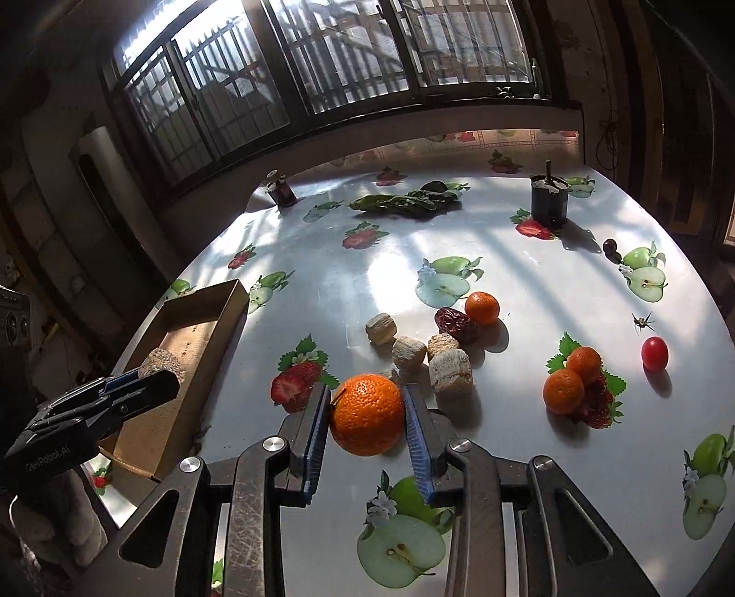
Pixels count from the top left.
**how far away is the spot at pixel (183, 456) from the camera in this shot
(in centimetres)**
23.5 cm

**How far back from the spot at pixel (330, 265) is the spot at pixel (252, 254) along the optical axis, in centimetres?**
12.5 cm

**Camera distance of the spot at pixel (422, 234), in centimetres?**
38.5 cm

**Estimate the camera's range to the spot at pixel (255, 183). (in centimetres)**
137.5 cm

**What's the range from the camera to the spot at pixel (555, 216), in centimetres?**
30.8 cm

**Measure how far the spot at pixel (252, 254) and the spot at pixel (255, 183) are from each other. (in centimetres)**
112.7 cm

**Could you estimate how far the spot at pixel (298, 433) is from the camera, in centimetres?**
8.2 cm

